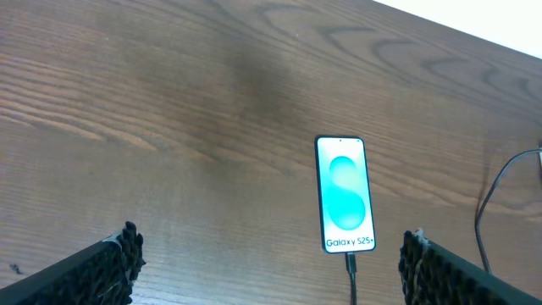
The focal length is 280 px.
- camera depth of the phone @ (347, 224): 36.9 cm
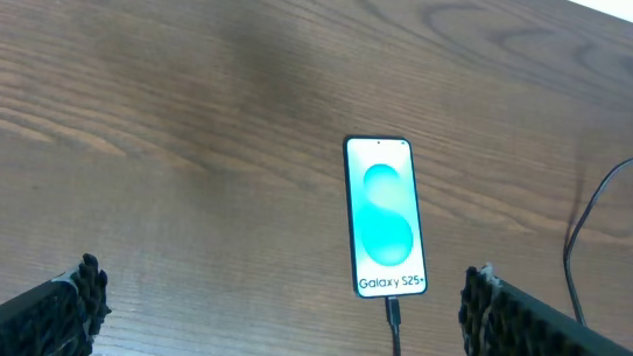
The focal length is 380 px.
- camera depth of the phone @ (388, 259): 36.8 cm
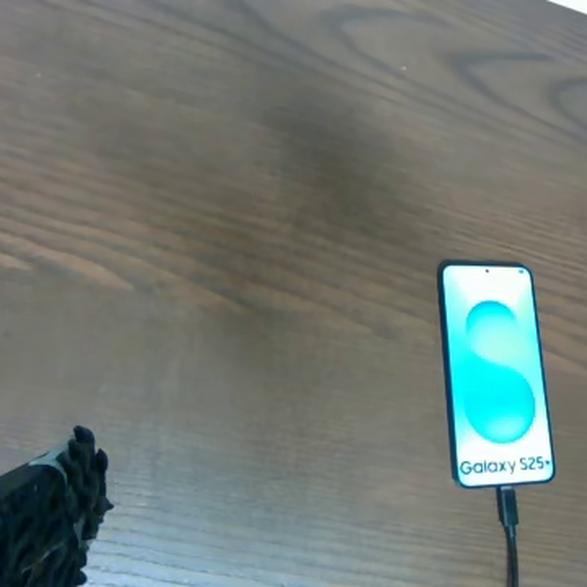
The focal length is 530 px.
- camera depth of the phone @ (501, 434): 36.8 cm
